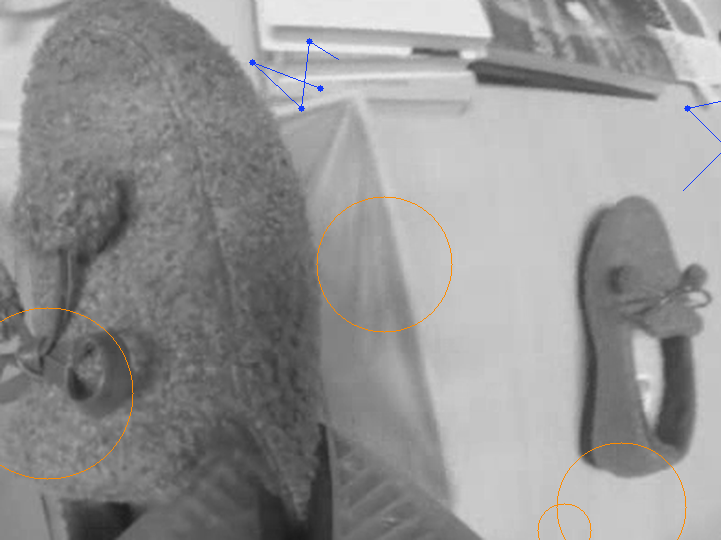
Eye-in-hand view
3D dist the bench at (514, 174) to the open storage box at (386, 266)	26.9 cm
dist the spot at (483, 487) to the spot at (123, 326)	31.1 cm
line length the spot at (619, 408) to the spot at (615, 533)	12.4 cm
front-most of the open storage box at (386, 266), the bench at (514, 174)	the open storage box
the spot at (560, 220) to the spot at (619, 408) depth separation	8.7 cm
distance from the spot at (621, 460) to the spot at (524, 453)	6.8 cm
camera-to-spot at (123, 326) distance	12.6 cm
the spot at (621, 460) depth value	36.1 cm
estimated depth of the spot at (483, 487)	36.4 cm
